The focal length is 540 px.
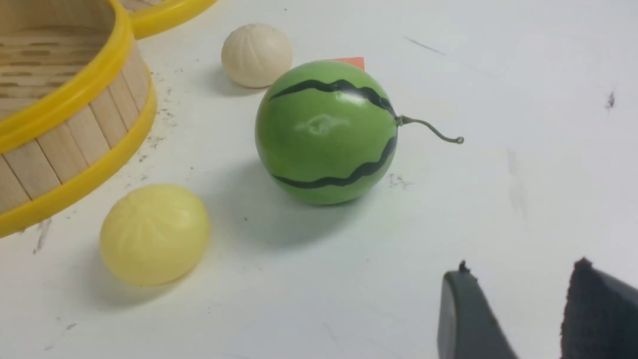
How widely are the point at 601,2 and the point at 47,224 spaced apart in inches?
17.38

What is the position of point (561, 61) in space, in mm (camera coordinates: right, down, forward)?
(171, -84, 386)

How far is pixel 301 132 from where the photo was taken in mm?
255

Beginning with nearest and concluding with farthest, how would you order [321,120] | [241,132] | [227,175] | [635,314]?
[635,314]
[321,120]
[227,175]
[241,132]

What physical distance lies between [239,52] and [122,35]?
0.260ft

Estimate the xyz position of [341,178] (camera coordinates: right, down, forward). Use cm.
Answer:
(1.1, -0.1, 26.6)

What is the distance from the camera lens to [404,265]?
10.61 inches

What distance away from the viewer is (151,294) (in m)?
0.272

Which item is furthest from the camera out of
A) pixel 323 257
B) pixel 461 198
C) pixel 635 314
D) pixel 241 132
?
pixel 241 132

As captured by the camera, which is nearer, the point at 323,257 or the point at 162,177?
the point at 323,257

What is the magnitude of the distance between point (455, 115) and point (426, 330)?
6.33 inches

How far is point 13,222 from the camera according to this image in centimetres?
31.1

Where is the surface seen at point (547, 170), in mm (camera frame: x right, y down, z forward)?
(129, -5, 309)

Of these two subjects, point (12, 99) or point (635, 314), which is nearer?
point (635, 314)

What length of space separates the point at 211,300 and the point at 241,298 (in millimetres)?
15

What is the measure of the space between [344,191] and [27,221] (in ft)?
0.623

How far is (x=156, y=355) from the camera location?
0.812 ft

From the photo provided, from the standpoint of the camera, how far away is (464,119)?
350 mm

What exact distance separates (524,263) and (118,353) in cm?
19.8

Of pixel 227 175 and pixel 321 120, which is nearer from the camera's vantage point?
pixel 321 120

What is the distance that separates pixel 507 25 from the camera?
429mm

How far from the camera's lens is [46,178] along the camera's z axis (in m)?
0.309

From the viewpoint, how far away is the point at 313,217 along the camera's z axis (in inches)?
11.78
